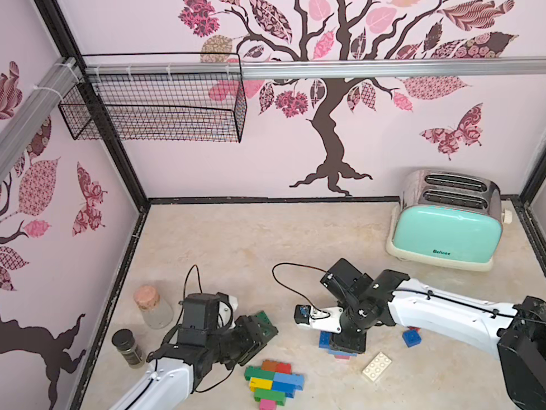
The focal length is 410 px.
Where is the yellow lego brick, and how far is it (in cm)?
(254, 383), 85.2 cm
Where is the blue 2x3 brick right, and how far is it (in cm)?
(289, 390), 85.0 cm
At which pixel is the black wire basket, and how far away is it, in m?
(151, 98), 0.968 m
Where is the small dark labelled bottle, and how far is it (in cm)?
(123, 339), 83.8 cm
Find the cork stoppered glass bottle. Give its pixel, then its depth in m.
(156, 311), 0.917 m
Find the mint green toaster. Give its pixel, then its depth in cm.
(452, 219), 95.7 cm
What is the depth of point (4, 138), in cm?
70.9
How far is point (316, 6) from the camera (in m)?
0.860
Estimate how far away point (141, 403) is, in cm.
50.6
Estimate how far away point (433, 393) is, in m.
0.874
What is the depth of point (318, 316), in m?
0.774
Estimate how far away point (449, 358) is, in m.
0.918
